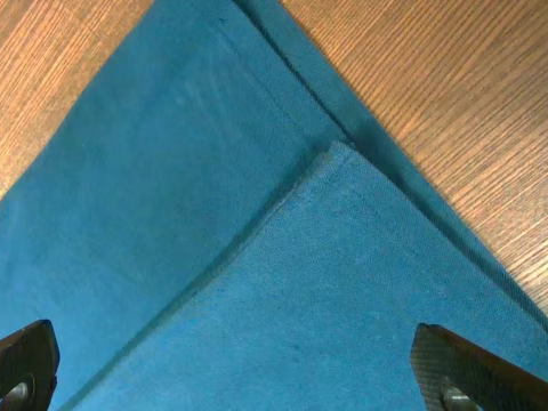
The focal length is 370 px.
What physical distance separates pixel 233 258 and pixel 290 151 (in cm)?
7.5

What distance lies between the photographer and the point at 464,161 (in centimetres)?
20.3

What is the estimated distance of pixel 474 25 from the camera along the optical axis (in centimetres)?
19.7

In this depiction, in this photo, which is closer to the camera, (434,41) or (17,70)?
(434,41)

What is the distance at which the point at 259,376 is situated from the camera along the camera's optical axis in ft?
0.77

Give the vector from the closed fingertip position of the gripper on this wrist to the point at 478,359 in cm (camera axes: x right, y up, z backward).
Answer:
(4.8, 0.4, 1.8)

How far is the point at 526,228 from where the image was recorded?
0.657ft

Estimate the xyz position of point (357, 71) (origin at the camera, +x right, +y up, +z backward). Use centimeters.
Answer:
(4.6, 7.5, -21.0)

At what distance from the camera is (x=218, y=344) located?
0.24 meters

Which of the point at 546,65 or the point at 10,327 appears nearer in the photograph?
the point at 546,65

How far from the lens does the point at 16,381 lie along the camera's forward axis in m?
0.07

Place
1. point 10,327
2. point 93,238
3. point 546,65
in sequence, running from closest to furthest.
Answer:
point 546,65 < point 93,238 < point 10,327

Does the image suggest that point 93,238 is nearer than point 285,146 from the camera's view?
No

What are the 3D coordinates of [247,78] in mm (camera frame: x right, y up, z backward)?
(-17, 77, -222)

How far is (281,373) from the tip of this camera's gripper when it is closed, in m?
0.15

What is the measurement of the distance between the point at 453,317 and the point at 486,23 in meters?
0.15

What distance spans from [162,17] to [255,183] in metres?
0.12

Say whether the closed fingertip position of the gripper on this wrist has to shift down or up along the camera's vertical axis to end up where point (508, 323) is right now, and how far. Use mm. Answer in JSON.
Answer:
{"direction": "down", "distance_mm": 27}

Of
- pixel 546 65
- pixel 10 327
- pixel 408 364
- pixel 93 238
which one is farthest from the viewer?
pixel 10 327

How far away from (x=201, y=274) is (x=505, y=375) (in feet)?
0.63

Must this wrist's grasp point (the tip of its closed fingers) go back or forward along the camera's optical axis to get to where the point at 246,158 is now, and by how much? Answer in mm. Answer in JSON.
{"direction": "forward", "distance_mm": 131}

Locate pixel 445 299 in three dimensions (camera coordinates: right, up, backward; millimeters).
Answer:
(93, -51, -209)

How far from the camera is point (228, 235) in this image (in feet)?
0.76

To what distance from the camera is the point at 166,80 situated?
0.23m

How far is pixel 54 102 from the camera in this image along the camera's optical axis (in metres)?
0.25

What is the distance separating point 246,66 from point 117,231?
14.0 centimetres

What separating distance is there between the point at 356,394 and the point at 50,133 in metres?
0.27
